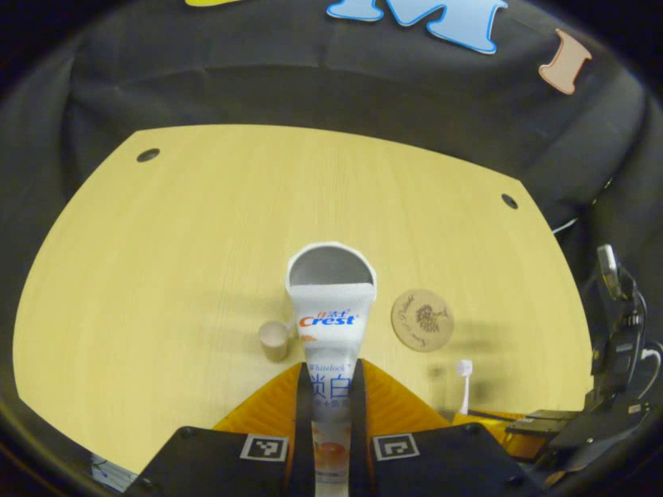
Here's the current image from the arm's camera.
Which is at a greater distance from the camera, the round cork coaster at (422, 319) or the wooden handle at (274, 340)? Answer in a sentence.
Given the round cork coaster at (422, 319) and the wooden handle at (274, 340), the farther one from the lens is the round cork coaster.

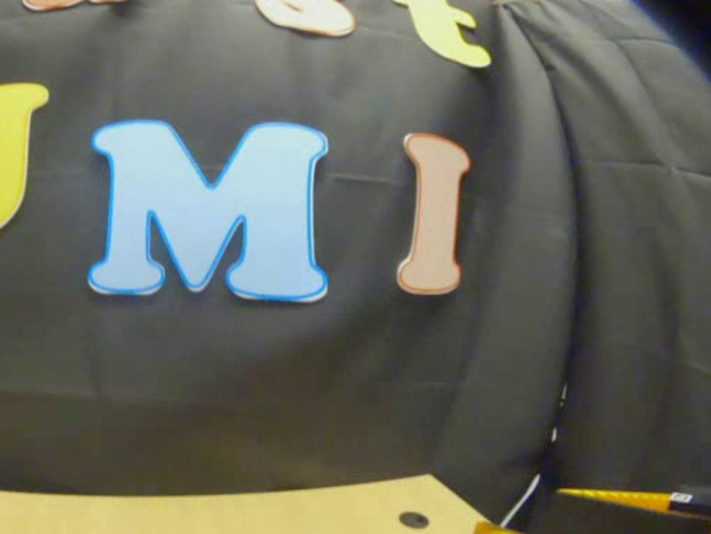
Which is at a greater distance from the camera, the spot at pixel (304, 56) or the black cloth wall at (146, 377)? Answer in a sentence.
Given the spot at pixel (304, 56) and the black cloth wall at (146, 377), the farther one from the lens is the spot at pixel (304, 56).

